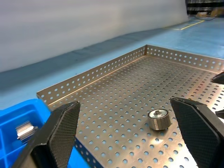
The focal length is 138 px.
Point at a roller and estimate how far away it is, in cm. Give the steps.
Position in the image: (159, 118)
Edge pixels: (148, 122), (169, 117)
Apparent span = √((169 - 148)² + (122 - 117)²) = 22 px
Real span ≈ 3.5 cm
Distance = focal length × real span / apparent span = 138 × 3.5 / 22 = 22.0 cm
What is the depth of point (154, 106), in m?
0.286
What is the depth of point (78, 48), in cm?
59.2
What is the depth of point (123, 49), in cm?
56.6
